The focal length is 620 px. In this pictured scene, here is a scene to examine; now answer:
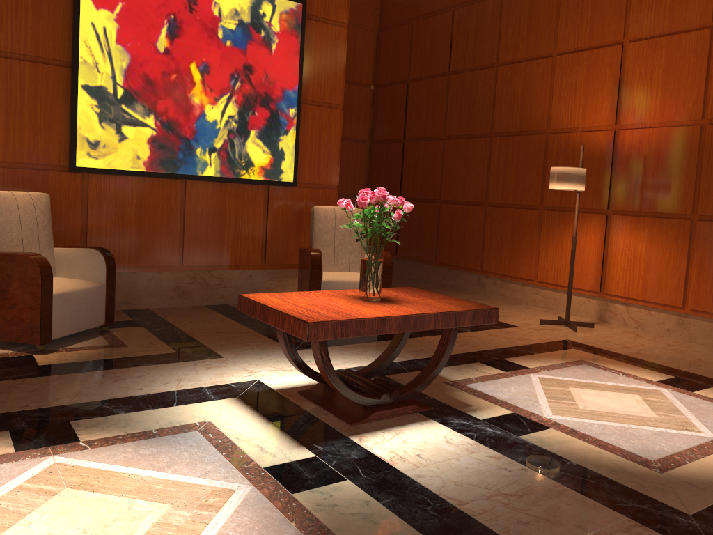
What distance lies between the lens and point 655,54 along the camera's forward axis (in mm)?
5525

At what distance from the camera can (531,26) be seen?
6672 millimetres

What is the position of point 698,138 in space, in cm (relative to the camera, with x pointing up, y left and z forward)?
(88, -289, 521)

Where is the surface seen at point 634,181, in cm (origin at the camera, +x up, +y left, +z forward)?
(56, -256, 568)

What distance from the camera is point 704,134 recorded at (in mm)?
5190

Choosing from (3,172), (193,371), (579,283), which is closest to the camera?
(193,371)

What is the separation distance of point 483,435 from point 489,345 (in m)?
1.90

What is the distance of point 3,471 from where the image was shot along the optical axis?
2.24m

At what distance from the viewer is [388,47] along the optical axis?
8765 millimetres

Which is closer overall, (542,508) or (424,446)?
(542,508)

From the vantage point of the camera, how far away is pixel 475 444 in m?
2.77

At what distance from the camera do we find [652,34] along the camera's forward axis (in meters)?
5.57

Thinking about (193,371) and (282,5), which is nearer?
(193,371)

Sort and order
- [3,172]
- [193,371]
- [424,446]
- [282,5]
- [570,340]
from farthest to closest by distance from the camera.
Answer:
[282,5]
[570,340]
[3,172]
[193,371]
[424,446]

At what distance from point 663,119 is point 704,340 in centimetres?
194

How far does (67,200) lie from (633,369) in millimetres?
4391

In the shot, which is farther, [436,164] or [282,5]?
[436,164]

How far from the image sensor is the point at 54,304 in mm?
3883

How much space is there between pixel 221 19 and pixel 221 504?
4342mm

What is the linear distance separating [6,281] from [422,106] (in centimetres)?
567

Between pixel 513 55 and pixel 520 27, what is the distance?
0.98 feet

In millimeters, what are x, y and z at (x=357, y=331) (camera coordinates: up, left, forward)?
(-393, -5, 2745)

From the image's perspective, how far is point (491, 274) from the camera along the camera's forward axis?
7.15 metres
